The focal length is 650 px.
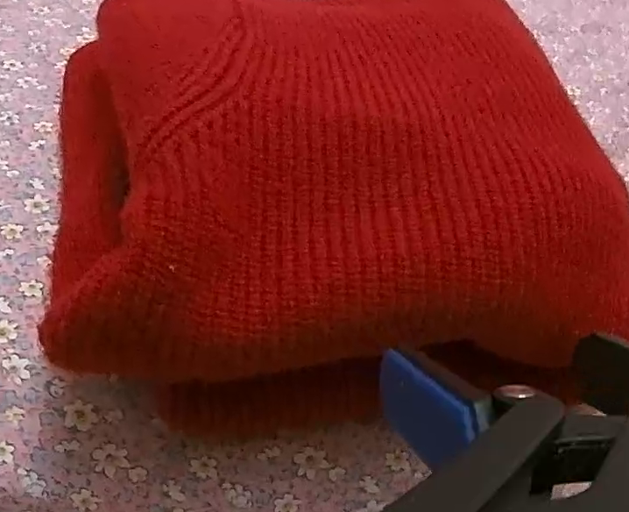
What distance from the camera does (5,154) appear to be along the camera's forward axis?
282 mm

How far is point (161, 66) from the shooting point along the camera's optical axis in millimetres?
211

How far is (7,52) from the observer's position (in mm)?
335

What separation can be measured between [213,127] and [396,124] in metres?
0.062

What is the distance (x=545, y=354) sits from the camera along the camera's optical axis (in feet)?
0.701

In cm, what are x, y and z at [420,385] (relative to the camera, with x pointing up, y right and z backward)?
(-2.5, 2.1, -12.7)

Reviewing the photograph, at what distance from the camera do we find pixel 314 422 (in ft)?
0.751

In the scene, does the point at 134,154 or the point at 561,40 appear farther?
the point at 561,40

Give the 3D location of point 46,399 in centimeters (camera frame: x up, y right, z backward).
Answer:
(-5.2, -9.2, -21.2)

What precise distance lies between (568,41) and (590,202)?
0.292 metres

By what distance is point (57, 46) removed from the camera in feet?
1.134

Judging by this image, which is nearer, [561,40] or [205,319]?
[205,319]

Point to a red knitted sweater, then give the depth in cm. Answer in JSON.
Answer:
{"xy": [348, 176], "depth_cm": 19.9}

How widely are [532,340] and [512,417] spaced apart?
121mm

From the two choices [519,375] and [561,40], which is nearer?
[519,375]

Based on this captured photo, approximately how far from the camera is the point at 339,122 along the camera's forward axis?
208mm

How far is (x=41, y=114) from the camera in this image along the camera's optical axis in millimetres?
305

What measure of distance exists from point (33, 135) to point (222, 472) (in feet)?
0.618
